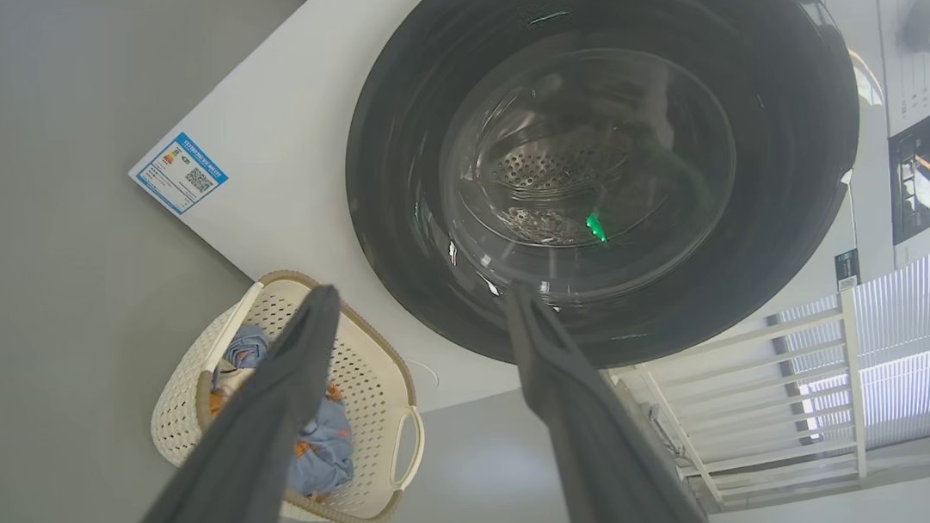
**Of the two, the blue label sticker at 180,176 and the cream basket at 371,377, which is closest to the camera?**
blue label sticker

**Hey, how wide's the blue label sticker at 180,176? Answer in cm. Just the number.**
6.5

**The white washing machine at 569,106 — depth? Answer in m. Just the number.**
0.440

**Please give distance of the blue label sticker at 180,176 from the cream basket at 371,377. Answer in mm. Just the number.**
361

